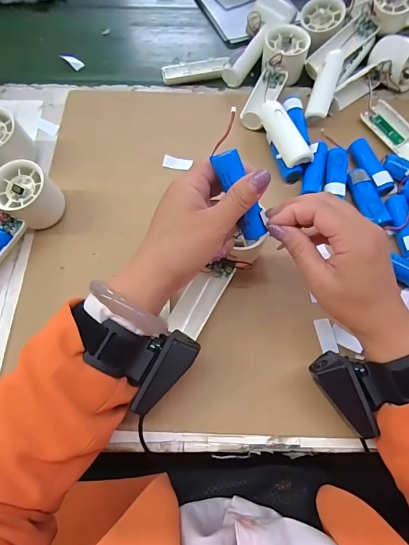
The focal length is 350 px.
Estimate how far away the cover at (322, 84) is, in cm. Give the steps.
Opposite edges: (337, 49), (314, 118)
True size ~ 9.0 cm
Size in pixels = sqrt((337 - 314)**2 + (118 - 49)**2) = 73 px
Distance = focal length * true size / size in pixels = 350 * 9.0 / 73 = 43.2 cm
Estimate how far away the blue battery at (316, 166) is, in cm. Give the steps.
Opposite edges: (318, 141), (311, 193)
True size ~ 6.0 cm
Size in pixels = sqrt((318 - 311)**2 + (193 - 141)**2) = 52 px
Distance = focal length * true size / size in pixels = 350 * 6.0 / 52 = 40.4 cm
